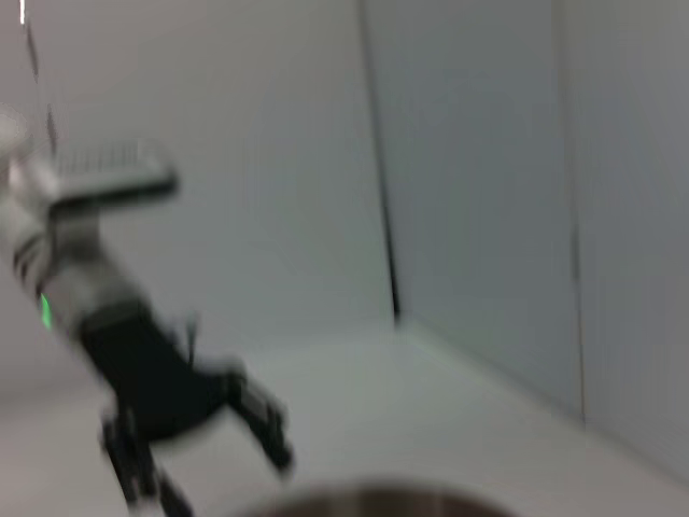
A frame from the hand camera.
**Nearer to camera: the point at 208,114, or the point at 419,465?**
point at 419,465

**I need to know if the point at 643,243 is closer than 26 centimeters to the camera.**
no

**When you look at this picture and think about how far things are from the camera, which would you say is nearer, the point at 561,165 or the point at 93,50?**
point at 561,165

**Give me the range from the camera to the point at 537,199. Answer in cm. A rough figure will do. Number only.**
62

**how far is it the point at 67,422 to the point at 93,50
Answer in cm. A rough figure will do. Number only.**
42

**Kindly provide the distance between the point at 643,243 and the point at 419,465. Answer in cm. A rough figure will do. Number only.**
27

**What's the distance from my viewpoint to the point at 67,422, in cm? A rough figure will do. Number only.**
72

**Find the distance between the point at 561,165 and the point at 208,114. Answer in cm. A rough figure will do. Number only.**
44

